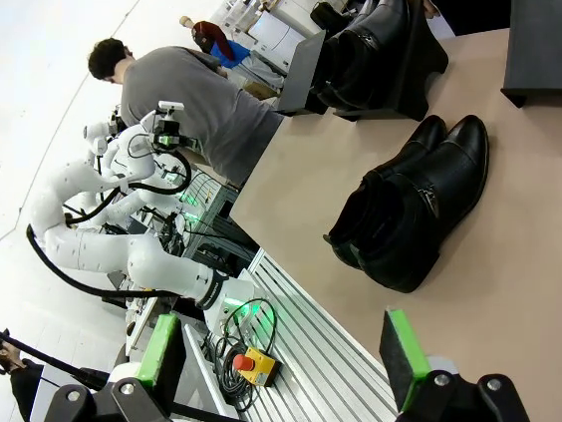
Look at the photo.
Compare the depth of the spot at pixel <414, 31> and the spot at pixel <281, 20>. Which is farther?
The spot at pixel <281, 20>.
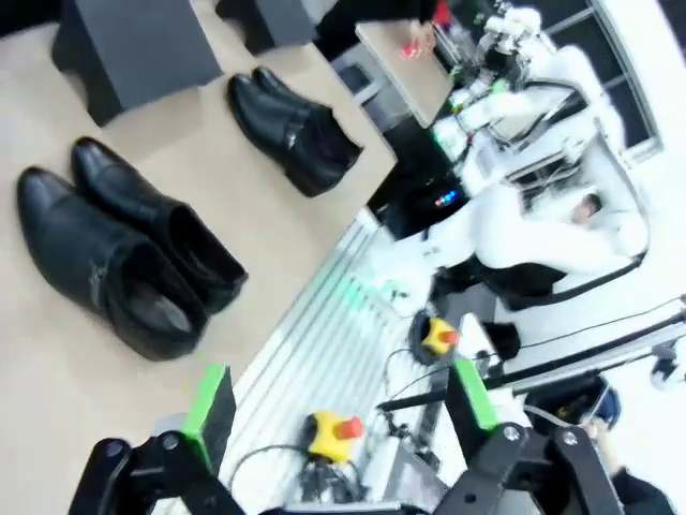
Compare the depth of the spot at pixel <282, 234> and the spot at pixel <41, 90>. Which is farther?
The spot at pixel <282, 234>.
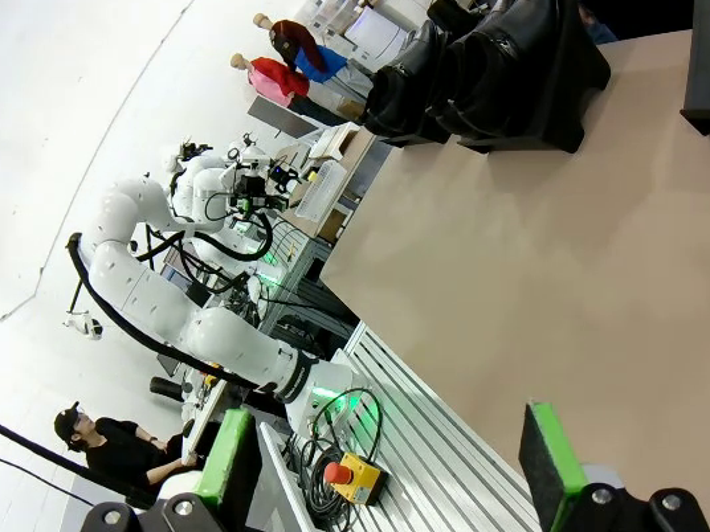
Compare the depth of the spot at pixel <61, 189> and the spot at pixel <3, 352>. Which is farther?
The spot at pixel <61, 189>.
